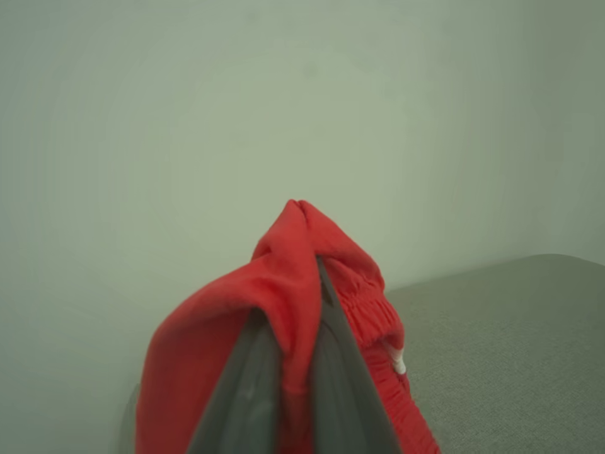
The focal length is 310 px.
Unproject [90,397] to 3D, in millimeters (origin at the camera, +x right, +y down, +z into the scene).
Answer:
(-358, 287, 492)

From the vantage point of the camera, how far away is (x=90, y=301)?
44.6cm

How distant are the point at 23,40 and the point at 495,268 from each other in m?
0.846

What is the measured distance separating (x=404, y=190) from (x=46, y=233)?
55.9 cm

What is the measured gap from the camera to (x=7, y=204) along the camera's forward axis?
373 mm

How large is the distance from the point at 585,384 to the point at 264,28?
600mm

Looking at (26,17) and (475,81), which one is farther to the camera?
(475,81)

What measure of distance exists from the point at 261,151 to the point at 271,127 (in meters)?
0.038

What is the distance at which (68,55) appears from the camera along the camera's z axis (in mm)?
348

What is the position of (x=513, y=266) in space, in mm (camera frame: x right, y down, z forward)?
(474, 88, 660)

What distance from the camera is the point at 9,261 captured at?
392 mm

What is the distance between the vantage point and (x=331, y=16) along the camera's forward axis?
422 mm

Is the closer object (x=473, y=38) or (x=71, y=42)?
(x=71, y=42)

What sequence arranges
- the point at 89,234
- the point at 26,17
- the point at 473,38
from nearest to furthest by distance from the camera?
the point at 26,17 < the point at 89,234 < the point at 473,38

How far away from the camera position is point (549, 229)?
2.496ft

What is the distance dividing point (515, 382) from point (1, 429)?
76.4cm

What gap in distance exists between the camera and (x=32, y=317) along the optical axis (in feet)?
1.385

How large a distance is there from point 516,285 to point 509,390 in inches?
11.79

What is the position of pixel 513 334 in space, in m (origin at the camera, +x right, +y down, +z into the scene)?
(0.318, 0.161, 0.432)

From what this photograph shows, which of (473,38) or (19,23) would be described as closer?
(19,23)

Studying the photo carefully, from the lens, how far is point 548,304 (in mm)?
500

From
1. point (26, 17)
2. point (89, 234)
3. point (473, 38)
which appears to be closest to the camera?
point (26, 17)

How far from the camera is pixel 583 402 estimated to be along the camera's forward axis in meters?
0.317
